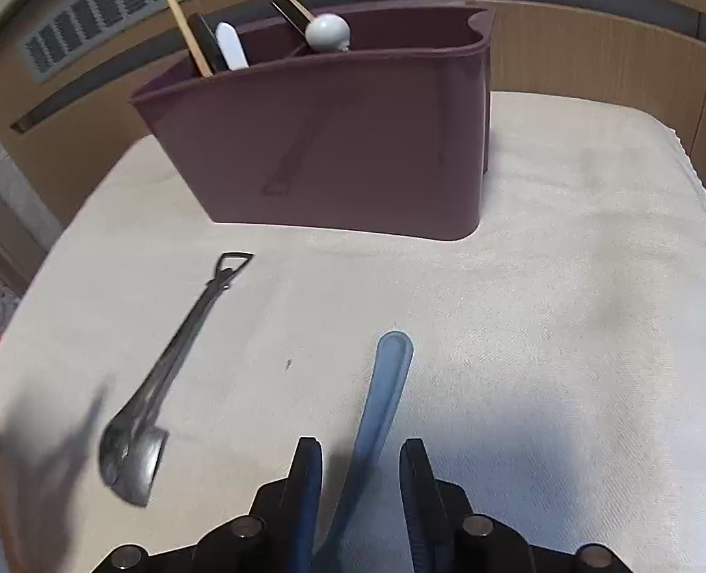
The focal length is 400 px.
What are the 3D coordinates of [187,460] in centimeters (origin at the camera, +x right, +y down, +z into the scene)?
(-7.5, 7.5, 15.5)

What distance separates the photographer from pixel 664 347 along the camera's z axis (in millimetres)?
134

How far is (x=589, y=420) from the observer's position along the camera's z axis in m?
0.13

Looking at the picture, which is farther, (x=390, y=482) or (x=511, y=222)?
(x=511, y=222)

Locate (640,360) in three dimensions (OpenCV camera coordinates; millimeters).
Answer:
(121, 26, 134)

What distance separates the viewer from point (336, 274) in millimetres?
205

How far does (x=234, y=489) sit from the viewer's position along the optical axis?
0.14m

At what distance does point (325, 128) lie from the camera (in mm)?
168

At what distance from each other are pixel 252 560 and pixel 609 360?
5.92 inches

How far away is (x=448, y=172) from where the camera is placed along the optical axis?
0.556 feet

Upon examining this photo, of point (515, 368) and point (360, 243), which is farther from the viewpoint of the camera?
point (360, 243)

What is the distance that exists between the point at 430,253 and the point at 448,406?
3.23 inches

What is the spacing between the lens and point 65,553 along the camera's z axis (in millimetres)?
131

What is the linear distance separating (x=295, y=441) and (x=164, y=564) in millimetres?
91

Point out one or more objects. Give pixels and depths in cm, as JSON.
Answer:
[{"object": "matte blue plastic spoon", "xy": [362, 464], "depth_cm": 14.0}]

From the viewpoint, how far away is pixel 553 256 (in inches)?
7.16

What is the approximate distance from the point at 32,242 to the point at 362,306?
70.3 centimetres
